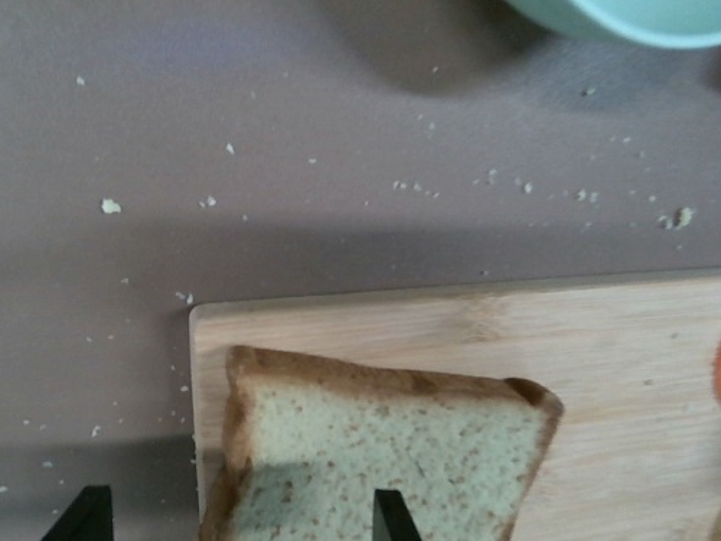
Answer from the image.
Operator: You're looking through the wrist camera. How would you move to aim straight at the wooden cutting board at (x=570, y=335)?
1) left 117 mm; up 45 mm 2) right 117 mm; down 45 mm 3) left 117 mm; down 45 mm 4) right 117 mm; up 45 mm
Robot: 4
Operator: Would the gripper still be short of the wooden cutting board at (x=570, y=335) after advancing 30 mm in the direction it points?
1) No 2) Yes
Robot: 2
